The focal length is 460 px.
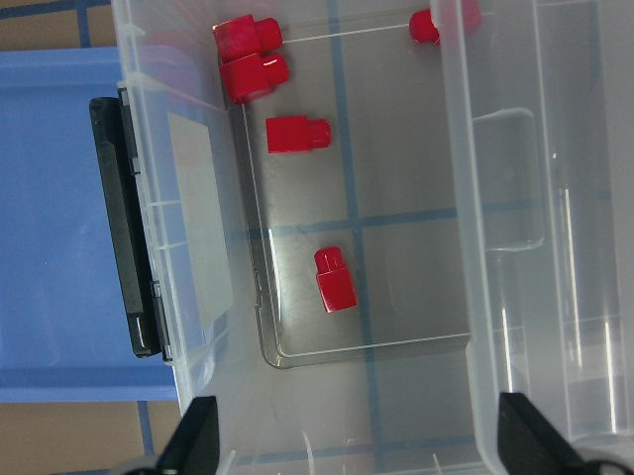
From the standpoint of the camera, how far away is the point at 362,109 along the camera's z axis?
0.437 meters

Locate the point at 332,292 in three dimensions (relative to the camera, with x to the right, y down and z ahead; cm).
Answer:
(1.2, 4.8, 41.7)

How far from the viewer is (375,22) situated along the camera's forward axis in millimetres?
427

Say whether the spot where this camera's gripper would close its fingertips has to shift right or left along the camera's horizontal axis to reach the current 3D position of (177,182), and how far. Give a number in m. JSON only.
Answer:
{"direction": "left", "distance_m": 0.107}

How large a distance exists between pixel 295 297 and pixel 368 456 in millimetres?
183

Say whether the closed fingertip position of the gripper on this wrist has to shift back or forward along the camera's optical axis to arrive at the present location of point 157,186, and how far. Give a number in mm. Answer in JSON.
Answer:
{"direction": "forward", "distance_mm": 124}

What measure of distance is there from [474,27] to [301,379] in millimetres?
377

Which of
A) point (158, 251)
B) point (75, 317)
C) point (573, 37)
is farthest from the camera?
point (75, 317)

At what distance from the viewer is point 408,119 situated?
1.437ft

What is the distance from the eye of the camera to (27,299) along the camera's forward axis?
18.31 inches

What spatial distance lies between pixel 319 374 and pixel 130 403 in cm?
19.8

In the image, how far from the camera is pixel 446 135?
439 millimetres

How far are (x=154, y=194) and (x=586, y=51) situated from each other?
39.6 centimetres

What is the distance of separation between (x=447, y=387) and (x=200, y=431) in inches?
15.31

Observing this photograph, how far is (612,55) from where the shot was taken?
0.415m

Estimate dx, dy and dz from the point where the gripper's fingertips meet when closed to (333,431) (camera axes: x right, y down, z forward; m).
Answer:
(0.002, 0.140, 0.310)

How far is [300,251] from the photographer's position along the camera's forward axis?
1.484ft

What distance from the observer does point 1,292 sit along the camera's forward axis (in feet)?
1.524

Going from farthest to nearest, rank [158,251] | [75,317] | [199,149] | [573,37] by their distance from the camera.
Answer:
[75,317] → [573,37] → [199,149] → [158,251]

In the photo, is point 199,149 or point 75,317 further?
point 75,317

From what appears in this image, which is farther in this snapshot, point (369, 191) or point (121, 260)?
point (369, 191)

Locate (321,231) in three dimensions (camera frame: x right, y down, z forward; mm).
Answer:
(2, -8, 450)

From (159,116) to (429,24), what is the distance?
0.254 metres

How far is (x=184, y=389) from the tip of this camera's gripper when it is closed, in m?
0.174

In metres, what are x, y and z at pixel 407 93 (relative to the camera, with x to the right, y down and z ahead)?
(0.083, -0.138, 0.435)

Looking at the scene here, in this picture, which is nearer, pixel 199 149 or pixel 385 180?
pixel 199 149

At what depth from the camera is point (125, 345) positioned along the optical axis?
0.467 meters
